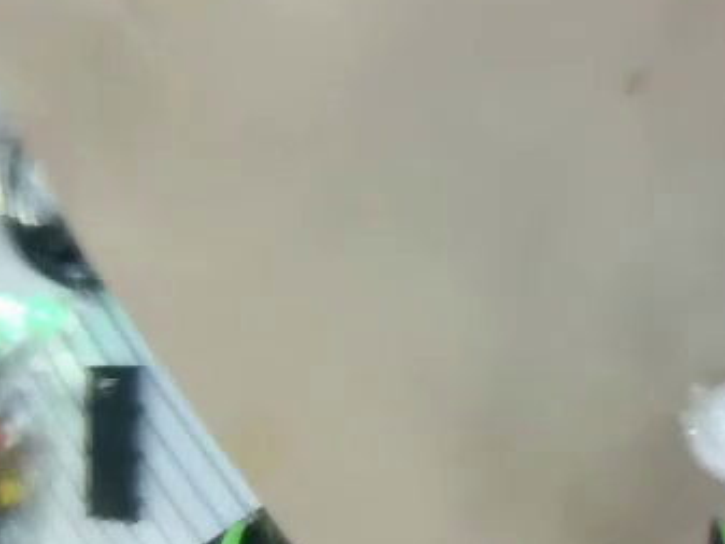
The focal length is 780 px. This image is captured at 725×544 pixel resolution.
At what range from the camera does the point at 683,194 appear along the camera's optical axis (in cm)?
41.9

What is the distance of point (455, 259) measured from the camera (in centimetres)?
46.8

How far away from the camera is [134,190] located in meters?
0.575

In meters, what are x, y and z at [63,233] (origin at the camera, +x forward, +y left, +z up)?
(0.754, 0.303, 0.041)

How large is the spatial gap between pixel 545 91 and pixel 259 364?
25.3 centimetres

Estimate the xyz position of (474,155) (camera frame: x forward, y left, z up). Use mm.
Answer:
(473, -68, 72)

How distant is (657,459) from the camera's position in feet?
1.323

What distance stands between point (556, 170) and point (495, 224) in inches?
1.90

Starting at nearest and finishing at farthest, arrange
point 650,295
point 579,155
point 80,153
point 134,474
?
point 650,295
point 579,155
point 80,153
point 134,474

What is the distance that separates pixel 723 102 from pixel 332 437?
0.315m

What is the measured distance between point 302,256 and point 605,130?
20.8 centimetres

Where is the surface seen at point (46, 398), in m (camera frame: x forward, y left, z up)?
(0.769, 0.333, -0.128)

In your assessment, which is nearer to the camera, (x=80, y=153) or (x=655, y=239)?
(x=655, y=239)

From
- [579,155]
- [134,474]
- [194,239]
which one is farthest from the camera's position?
[134,474]

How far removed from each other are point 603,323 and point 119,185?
371 mm

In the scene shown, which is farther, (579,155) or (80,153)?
(80,153)

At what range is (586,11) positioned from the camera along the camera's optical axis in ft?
1.505

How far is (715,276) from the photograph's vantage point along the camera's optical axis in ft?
1.330

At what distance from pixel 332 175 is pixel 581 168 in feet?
0.530

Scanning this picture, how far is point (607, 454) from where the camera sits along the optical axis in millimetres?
415

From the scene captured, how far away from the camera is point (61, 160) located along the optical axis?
613 mm

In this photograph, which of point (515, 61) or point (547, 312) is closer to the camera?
point (547, 312)

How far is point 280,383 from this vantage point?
502mm
